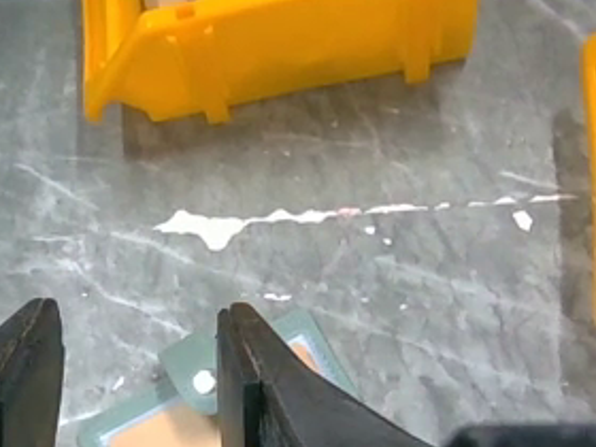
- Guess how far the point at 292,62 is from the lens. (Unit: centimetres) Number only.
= 36.0
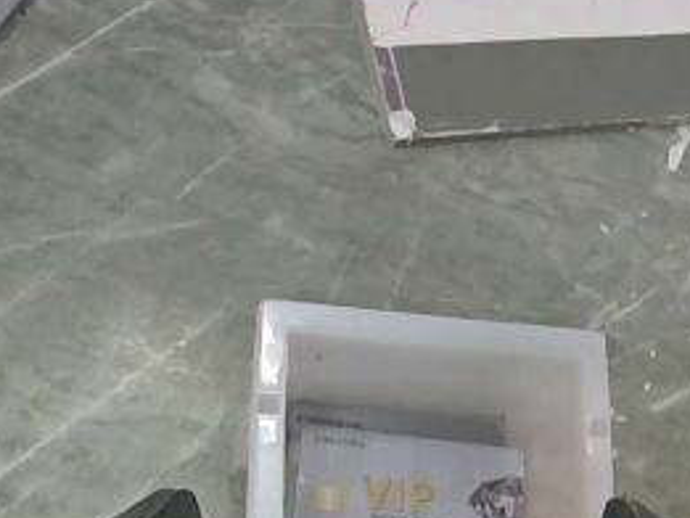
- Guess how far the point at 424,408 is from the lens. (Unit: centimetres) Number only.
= 38.6
